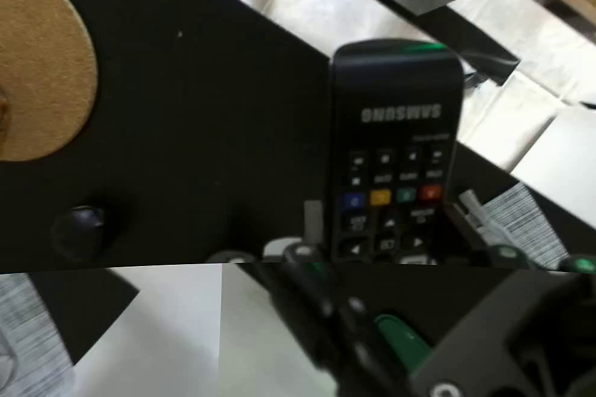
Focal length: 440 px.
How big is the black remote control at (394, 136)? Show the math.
Actual size ≈ 7.5 cm
Edges: (390, 261), (398, 39)
Size in the image = √((398 - 390)² + (261 - 39)²) = 222 px
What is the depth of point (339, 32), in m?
0.391
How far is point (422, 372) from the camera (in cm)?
7.7
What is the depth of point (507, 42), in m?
0.401
